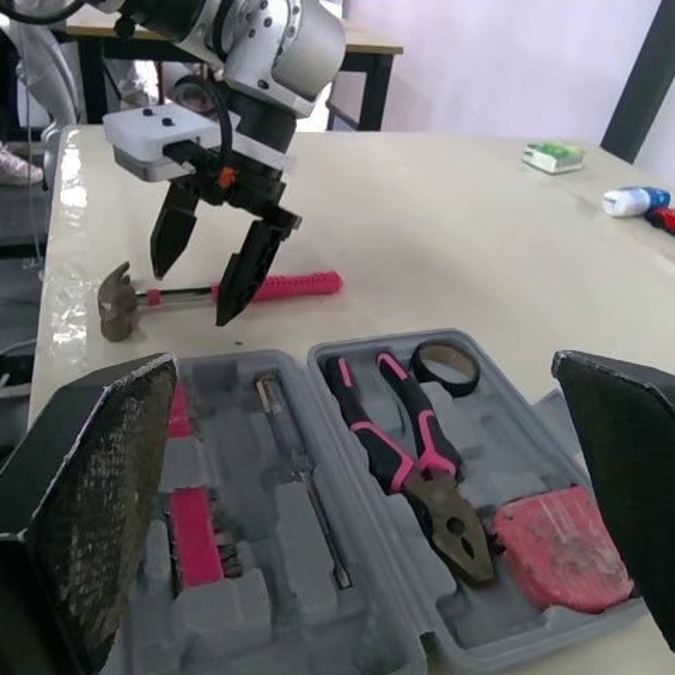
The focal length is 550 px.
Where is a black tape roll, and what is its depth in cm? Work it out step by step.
Location: (456, 359)
Endpoints: (415, 353), (477, 381)
Size in pixels = sqrt((477 - 415)**2 + (381 - 353)**2) = 68 px
Actual size ~ 4.2 cm
Distance from the camera = focal length * actual size / size in pixels = 550 * 4.2 / 68 = 34.0 cm
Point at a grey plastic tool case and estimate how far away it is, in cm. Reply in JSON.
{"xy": [277, 619], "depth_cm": 22.3}
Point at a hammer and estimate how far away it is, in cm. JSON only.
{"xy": [118, 298], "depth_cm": 37.5}
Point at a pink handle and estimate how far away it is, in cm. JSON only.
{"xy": [321, 281], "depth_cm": 42.5}
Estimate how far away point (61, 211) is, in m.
0.51
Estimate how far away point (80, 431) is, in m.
0.07
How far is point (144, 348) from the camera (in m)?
0.36
